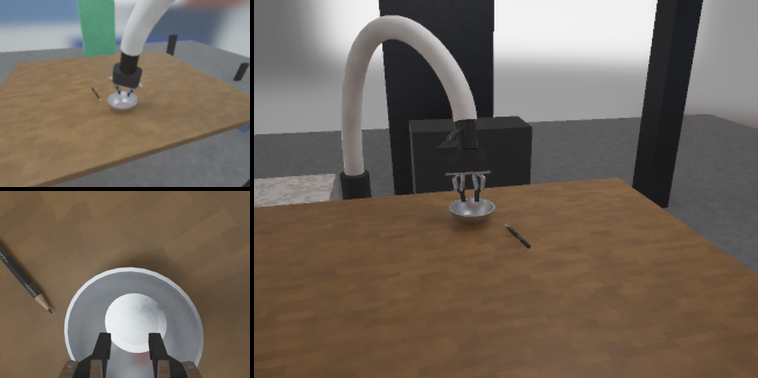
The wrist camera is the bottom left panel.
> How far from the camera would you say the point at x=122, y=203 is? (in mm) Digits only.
193
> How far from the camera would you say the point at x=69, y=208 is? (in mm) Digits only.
203
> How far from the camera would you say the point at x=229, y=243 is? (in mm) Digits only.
181
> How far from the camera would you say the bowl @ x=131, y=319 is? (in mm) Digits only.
204
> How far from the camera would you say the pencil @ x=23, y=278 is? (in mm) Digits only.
213
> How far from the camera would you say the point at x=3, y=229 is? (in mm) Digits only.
219
